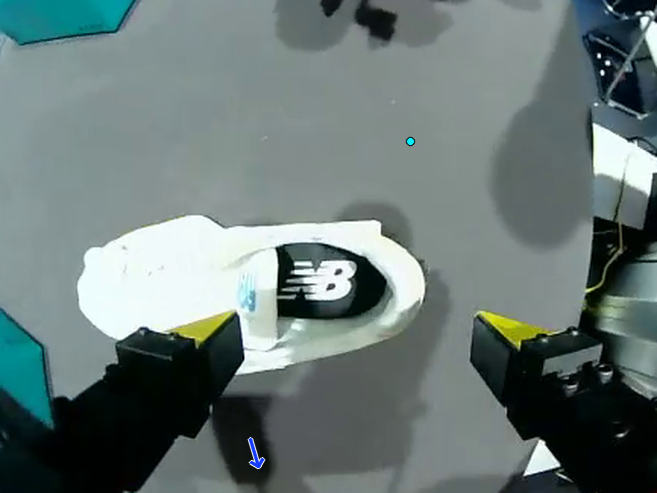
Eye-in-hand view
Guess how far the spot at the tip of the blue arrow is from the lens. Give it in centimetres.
27.5 centimetres
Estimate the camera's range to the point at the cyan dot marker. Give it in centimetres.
27.4 centimetres
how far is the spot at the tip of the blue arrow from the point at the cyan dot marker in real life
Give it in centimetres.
36.2 centimetres
